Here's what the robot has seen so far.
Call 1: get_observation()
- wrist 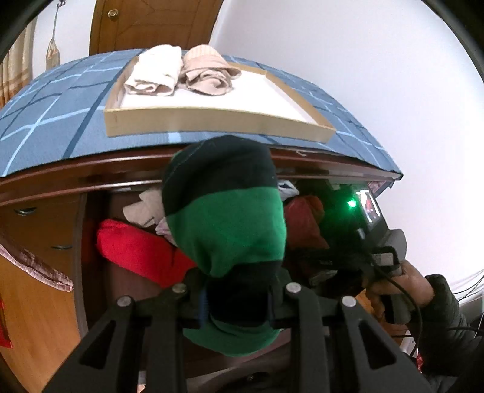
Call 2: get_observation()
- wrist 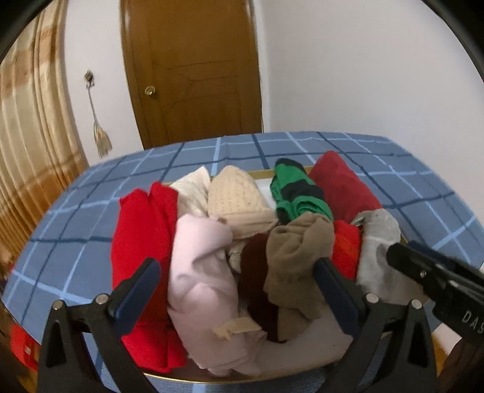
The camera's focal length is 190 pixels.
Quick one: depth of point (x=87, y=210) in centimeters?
The depth of point (x=87, y=210) is 29.9 cm.
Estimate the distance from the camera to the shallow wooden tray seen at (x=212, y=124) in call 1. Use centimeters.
From the lens, the shallow wooden tray seen at (x=212, y=124) in call 1 is about 17.7 cm away.
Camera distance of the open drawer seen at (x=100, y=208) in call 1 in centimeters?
Seen from the camera, the open drawer seen at (x=100, y=208) in call 1 lies at a depth of 22.6 cm.
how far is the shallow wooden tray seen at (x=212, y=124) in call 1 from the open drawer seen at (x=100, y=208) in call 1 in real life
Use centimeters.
The distance of the open drawer seen at (x=100, y=208) in call 1 from the shallow wooden tray seen at (x=212, y=124) in call 1 is about 20.6 cm.
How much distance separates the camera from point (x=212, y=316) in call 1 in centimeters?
In camera coordinates, point (x=212, y=316) in call 1 has a depth of 8.9 cm.
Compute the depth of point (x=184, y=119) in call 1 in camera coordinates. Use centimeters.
In camera coordinates, point (x=184, y=119) in call 1 has a depth of 16.0 cm.
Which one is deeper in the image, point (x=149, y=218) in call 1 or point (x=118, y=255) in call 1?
Between point (x=118, y=255) in call 1 and point (x=149, y=218) in call 1, the more distant from the lens is point (x=149, y=218) in call 1.
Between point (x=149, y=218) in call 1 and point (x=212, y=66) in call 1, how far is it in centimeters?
The distance separating point (x=212, y=66) in call 1 and point (x=149, y=218) in call 1 is roughly 24.2 cm.
